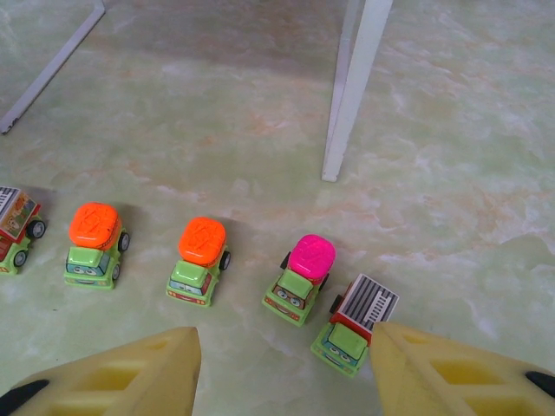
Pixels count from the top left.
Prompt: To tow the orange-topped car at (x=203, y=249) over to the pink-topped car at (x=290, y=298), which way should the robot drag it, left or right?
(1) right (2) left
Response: 1

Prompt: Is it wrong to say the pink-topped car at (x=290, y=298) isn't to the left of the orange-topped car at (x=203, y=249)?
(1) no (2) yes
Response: 1

